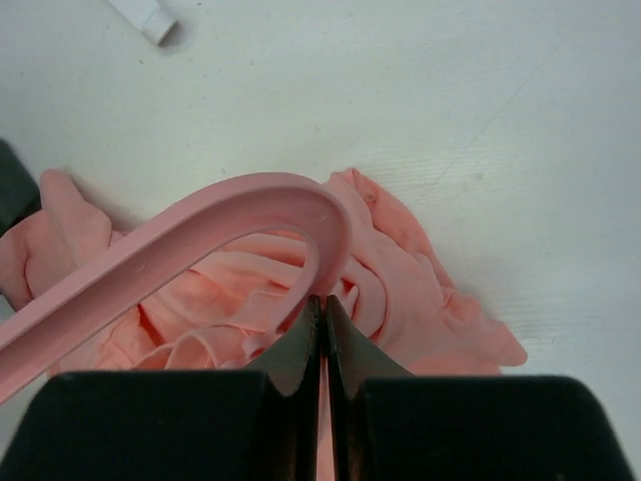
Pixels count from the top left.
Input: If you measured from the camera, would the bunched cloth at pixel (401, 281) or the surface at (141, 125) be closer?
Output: the bunched cloth at pixel (401, 281)
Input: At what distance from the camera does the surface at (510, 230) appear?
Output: about 29.3 cm
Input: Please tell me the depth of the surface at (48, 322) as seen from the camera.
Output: about 10.4 cm
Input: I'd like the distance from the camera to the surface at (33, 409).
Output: about 3.2 cm
